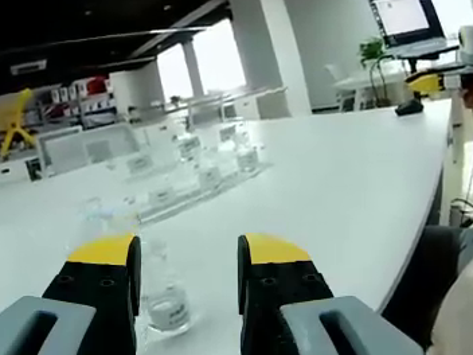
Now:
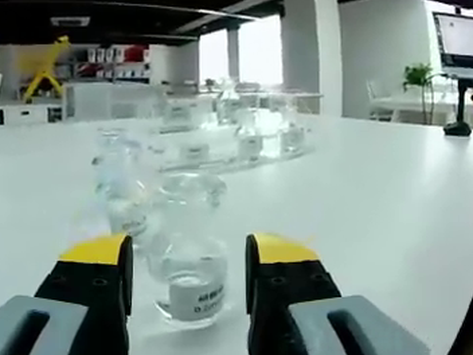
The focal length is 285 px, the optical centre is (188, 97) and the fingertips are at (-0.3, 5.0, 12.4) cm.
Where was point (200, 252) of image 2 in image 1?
[167, 284]
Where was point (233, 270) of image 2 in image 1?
[191, 292]
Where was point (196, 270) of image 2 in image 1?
[166, 297]
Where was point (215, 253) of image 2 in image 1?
[175, 284]
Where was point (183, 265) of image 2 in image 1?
[155, 296]
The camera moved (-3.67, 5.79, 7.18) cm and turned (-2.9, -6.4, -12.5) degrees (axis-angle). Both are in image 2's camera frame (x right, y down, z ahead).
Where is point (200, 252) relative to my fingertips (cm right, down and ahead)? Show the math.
In image 1: (167, 284)
Lens distortion: too large to triangulate
Depth by eye ≈ 13.4 cm
Right of the camera ≈ 0.7 cm
Down from the camera ≈ 8.1 cm
Offset = (right, down, depth) - fingertips = (0.7, 8.1, 13.4) - (-0.3, 5.0, 12.4) = (1.0, 3.1, 1.0) cm
If I closed now, would that point be between the fingertips? no
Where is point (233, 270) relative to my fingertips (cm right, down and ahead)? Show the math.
In image 1: (191, 292)
Lens distortion: too large to triangulate
Depth by eye ≈ 18.9 cm
Right of the camera ≈ 3.5 cm
Down from the camera ≈ 13.4 cm
Offset = (right, down, depth) - fingertips = (3.5, 13.4, 18.9) - (-0.3, 5.0, 12.4) = (3.8, 8.4, 6.5) cm
If I closed now, would that point be between the fingertips? no
